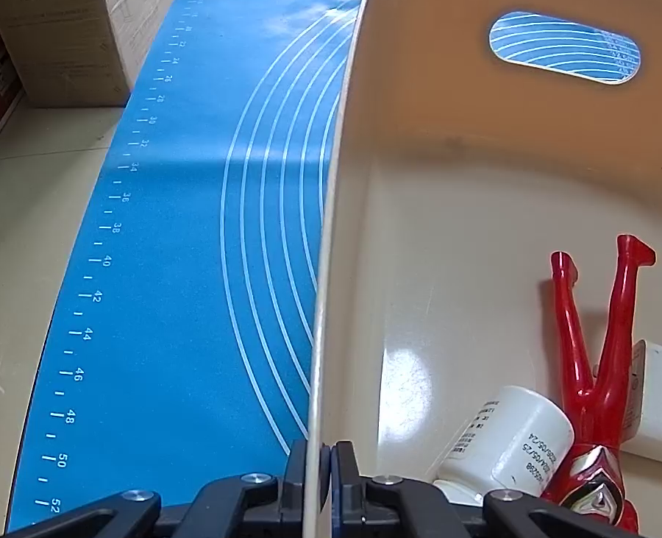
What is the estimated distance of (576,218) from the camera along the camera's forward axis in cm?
26.9

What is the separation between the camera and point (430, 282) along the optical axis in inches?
9.66

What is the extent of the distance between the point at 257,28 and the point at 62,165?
2.236 ft

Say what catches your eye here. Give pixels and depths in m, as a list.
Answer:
- blue mat (205, 225): 0.261 m
- white bottle (507, 439): 0.173 m
- cream plastic bin (478, 209): 0.269 m

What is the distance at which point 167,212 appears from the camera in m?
0.27

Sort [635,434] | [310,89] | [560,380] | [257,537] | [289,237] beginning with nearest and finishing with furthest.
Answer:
[257,537], [635,434], [560,380], [289,237], [310,89]

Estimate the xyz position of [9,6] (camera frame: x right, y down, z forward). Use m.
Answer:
(-0.549, -0.472, 0.757)

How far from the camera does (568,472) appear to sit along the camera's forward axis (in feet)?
0.58

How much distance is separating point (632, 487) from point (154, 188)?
0.27 meters

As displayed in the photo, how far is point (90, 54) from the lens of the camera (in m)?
0.86

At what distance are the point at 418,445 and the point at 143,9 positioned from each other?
3.174ft

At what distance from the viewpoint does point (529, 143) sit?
281mm

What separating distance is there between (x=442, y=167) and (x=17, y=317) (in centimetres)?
69.7

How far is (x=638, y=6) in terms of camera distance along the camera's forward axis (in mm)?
210

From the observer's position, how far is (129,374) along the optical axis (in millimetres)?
219

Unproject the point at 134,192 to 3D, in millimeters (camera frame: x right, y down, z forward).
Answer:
(-102, -41, 272)

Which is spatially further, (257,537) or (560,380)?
(560,380)

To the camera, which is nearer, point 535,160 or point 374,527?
point 374,527
